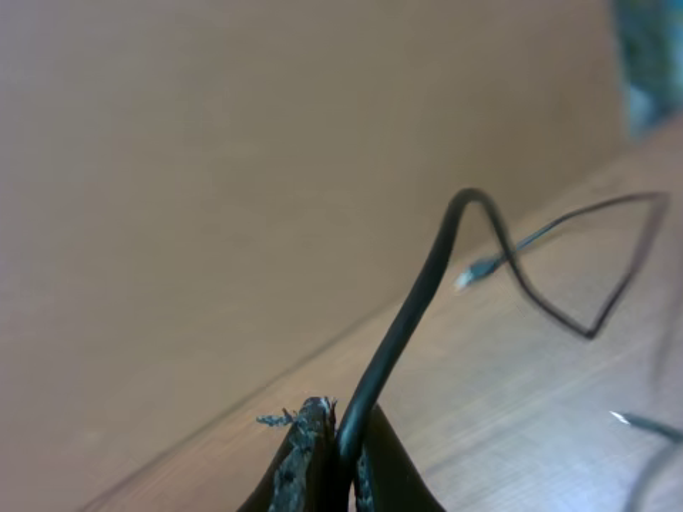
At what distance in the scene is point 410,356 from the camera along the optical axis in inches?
18.70

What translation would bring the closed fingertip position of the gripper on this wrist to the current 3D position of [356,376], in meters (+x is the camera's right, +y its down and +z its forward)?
(0.014, 0.096, 0.408)

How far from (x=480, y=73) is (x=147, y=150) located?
252 millimetres

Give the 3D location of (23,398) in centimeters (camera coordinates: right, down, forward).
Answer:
(-31.8, 14.3, 46.7)

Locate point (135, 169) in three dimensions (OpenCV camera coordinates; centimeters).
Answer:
(-14.4, -6.0, 32.6)

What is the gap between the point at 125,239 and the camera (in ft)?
1.200

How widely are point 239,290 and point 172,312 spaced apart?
0.065 m

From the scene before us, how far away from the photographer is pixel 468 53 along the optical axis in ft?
1.104

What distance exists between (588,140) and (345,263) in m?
0.264

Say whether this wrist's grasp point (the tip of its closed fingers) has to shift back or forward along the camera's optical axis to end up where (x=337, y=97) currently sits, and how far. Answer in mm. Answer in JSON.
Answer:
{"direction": "forward", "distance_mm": 236}

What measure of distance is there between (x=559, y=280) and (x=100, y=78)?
396mm

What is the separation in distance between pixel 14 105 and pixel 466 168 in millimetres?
338

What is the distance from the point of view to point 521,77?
36.5 cm

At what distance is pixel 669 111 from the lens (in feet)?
1.398

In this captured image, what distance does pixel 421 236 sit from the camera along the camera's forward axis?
466mm

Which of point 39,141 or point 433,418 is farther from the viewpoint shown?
point 433,418

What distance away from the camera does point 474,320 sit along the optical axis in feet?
1.479

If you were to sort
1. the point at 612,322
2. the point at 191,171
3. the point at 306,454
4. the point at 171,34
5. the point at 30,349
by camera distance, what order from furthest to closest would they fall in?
the point at 30,349
the point at 612,322
the point at 191,171
the point at 171,34
the point at 306,454

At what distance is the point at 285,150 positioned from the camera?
0.350 meters

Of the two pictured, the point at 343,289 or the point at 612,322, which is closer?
the point at 612,322

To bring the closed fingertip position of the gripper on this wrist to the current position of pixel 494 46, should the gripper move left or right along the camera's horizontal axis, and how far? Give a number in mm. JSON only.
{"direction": "right", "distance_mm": 112}

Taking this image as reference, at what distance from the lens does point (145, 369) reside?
1.603 ft

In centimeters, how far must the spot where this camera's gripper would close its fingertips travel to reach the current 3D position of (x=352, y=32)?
27.5

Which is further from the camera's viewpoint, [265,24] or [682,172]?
[682,172]

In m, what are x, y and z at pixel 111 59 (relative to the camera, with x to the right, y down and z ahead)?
(-0.134, -0.116, 0.271)

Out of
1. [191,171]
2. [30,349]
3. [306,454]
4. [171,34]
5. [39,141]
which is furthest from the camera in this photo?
[30,349]

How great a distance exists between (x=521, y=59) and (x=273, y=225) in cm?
24.0
